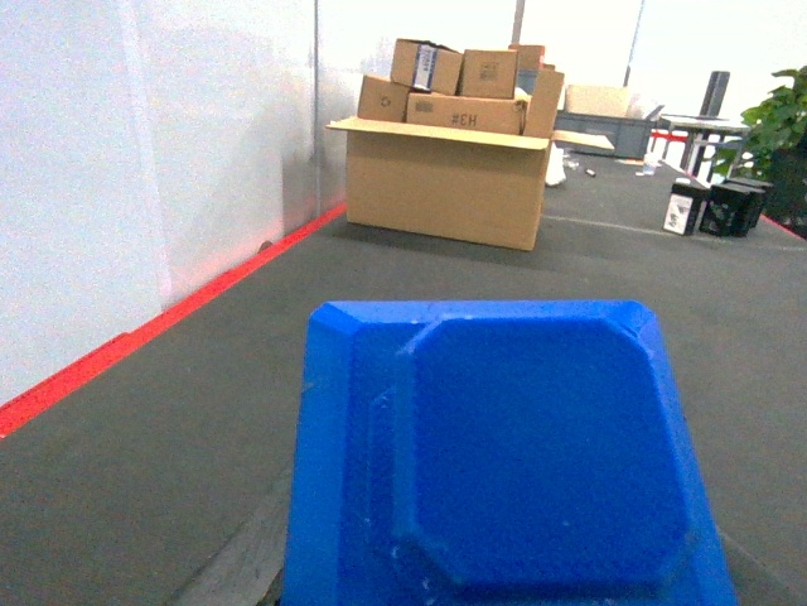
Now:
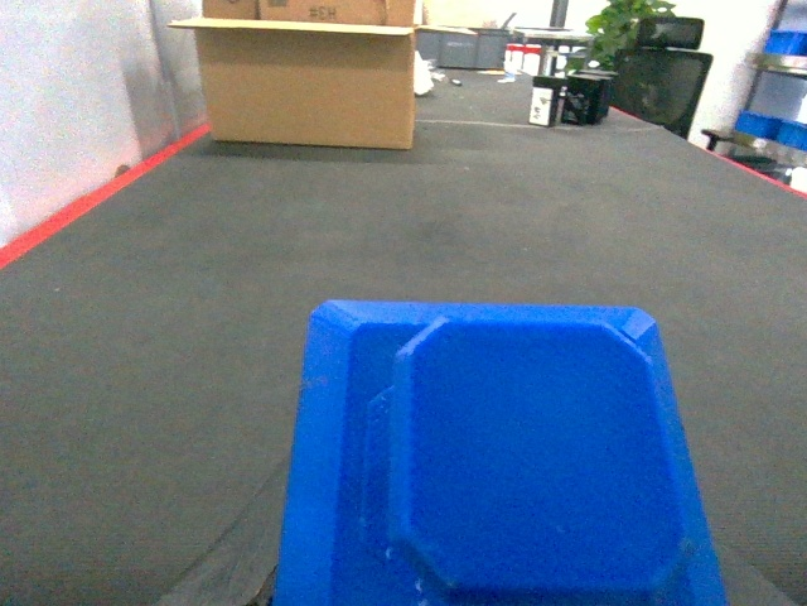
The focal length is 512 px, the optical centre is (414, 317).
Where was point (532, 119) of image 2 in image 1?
[667, 226]
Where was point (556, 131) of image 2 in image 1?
[693, 243]
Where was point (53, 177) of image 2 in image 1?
[208, 254]
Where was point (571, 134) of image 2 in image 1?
[710, 247]
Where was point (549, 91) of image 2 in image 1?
[688, 200]
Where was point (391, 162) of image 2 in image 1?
[510, 263]
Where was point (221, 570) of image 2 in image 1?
on the gripper
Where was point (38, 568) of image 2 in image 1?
out of view
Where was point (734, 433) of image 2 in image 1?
out of view
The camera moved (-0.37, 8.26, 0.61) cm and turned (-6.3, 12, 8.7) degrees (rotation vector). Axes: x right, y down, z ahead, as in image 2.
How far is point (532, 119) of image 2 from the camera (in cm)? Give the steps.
Same point in image 1: (667, 226)
Lens distortion: small
With the camera's turn undone = (667, 226) rotated by (6.3, -12, -8.7) degrees = (530, 147)
Disparity in y = 147 - 119 = 28 px
Pixels from centre = 147 - 317 = -170 px
Depth = (focal length * move down - pixels from centre * move ahead) / disparity = (512 * 8.26 - (-170) * 0.61) / 28 = (4229.12 - (-103.7)) / 28 = 4332.82 / 28 = 154.7 cm
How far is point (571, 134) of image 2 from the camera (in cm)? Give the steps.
Same point in image 1: (710, 247)
Lens distortion: small
With the camera's turn undone = (710, 247) rotated by (6.3, -12, -8.7) degrees = (570, 164)
Disparity in y = 164 - 134 = 30 px
Pixels from centre = 164 - 317 = -153 px
Depth = (focal length * move down - pixels from centre * move ahead) / disparity = (512 * 8.26 - (-153) * 0.61) / 30 = (4229.12 - (-93.33)) / 30 = 4322.45 / 30 = 144.1 cm
